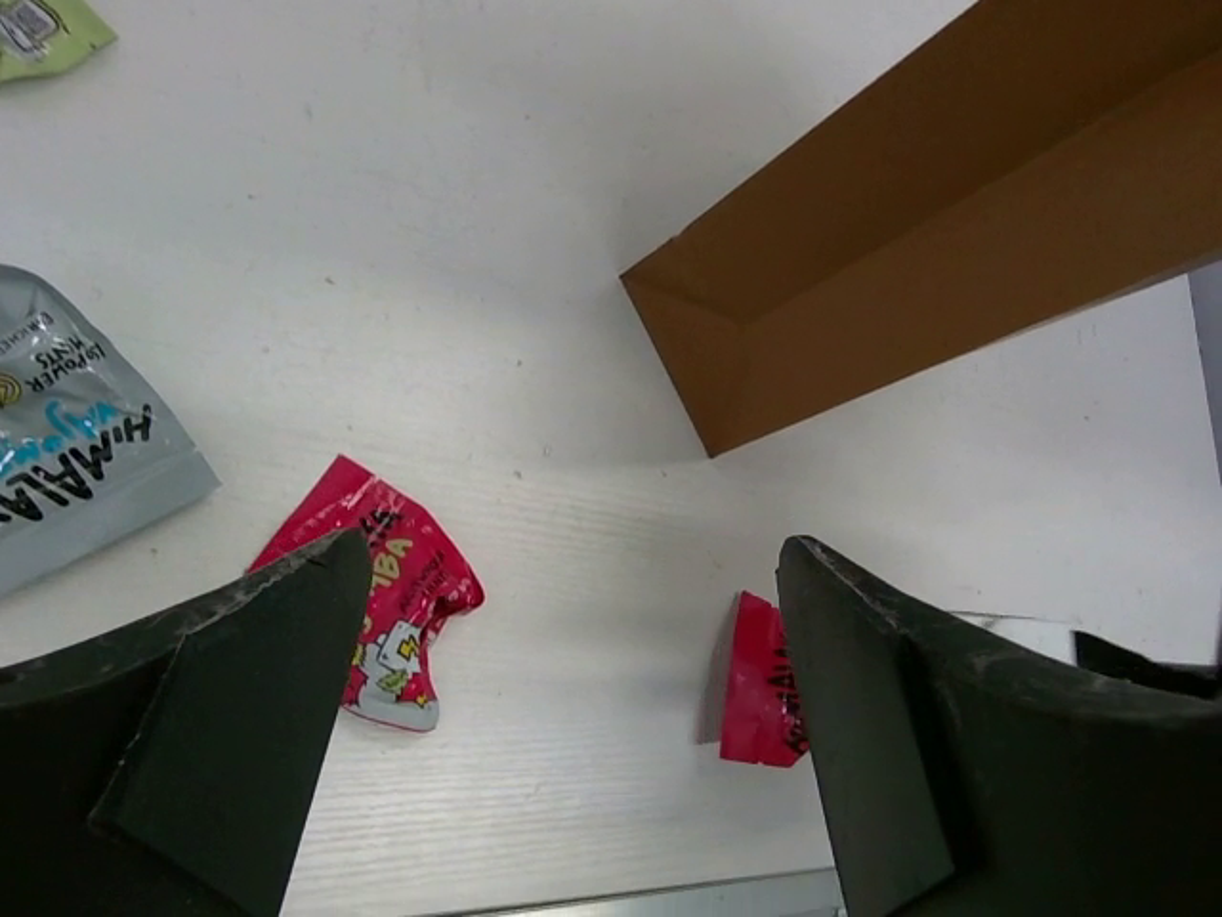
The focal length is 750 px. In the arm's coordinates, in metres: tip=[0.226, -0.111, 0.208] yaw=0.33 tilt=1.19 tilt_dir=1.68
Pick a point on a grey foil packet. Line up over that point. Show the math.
Grey foil packet: pixel (65, 449)
Where the gripper would land: (362, 605)
Error right in the picture ≈ -0.112 m
Error up in the picture ≈ 0.051 m
Picture right, in the arm's axes = (cos(yaw), sin(yaw)) = (cos(0.33), sin(0.33)) = (0.946, 0.324)
Picture up, in the arm's axes = (-sin(yaw), cos(yaw)) = (-0.324, 0.946)
Move = error right × picture right + error up × picture up = -0.112 × (0.946, 0.324) + 0.051 × (-0.324, 0.946) = (-0.122, 0.012) m
Goal = tip + move = (0.226, -0.111) + (-0.122, 0.012) = (0.104, -0.099) m
Length of the move = √((-0.122)² + 0.012²) = 0.123 m
Lined up already (within 0.02 m)? 0.123 ≥ 0.02, so no
